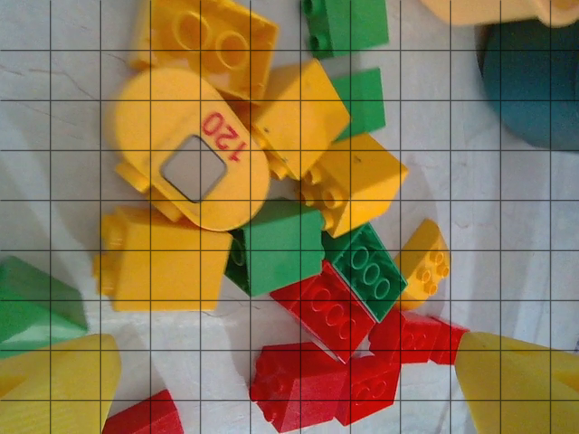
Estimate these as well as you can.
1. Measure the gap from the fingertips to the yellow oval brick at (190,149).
The yellow oval brick at (190,149) is 7.3 centimeters away.
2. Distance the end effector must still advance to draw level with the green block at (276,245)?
I'd say 6.3 centimeters.
